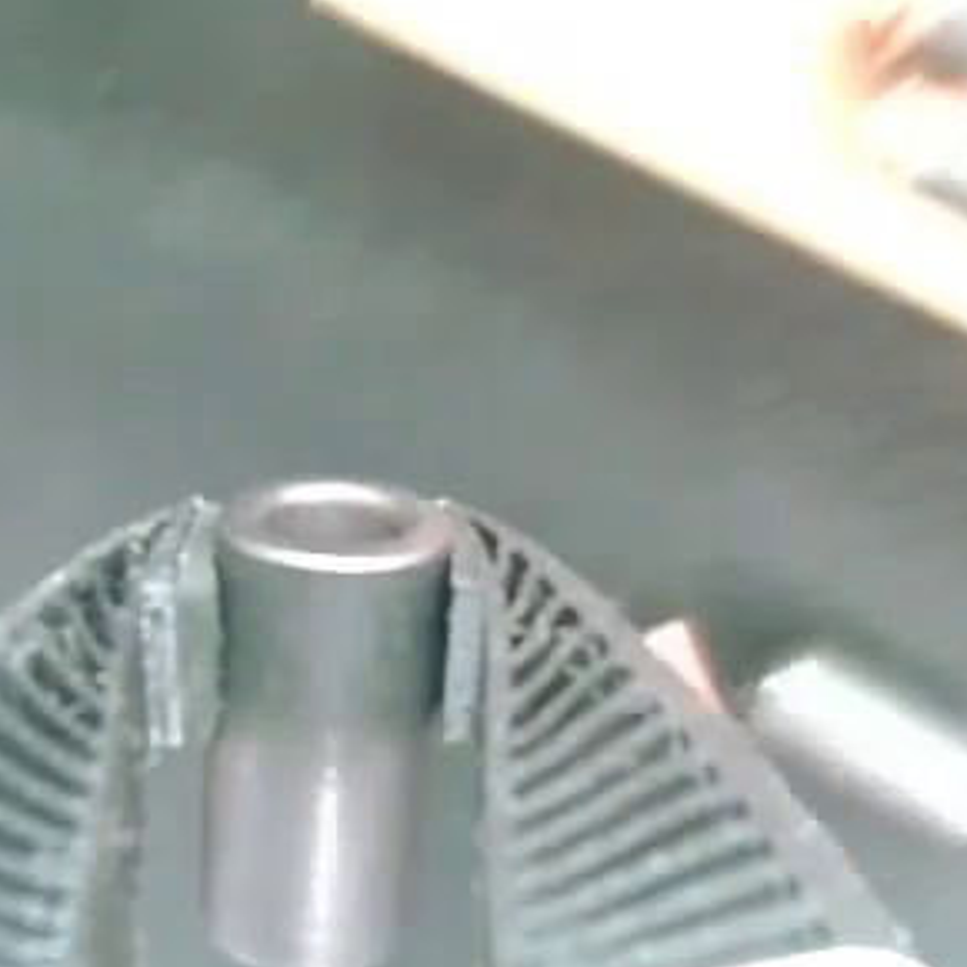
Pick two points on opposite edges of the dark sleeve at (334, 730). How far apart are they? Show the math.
Physical size ≈ 1.7 cm
Edges: (217, 724), (430, 736)
Size in pixels = sqrt((430 - 217)^2 + (736 - 724)^2) = 213 px
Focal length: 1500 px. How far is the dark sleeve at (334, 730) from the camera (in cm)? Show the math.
Distance = focal length * physical size / size in pixels = 1500 * 1.7 / 213 = 12.0 cm
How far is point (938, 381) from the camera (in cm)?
22.0
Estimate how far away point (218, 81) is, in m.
0.235
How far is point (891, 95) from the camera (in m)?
0.206
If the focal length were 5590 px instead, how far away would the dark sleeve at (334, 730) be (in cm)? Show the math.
Distance = focal length * physical size / size in pixels = 5590 * 1.7 / 213 = 44.6 cm
